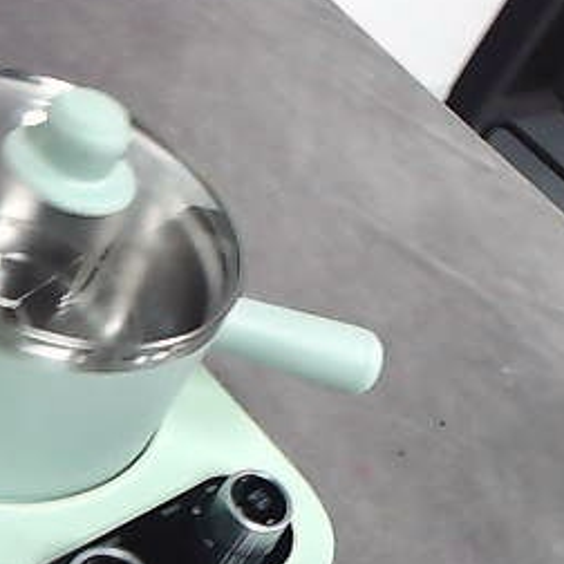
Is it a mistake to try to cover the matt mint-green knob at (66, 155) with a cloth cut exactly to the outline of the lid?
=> no
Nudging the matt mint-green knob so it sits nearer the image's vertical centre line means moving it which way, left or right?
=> right
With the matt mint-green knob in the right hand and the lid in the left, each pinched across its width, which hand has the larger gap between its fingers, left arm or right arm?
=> left arm
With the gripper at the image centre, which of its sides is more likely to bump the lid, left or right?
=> left
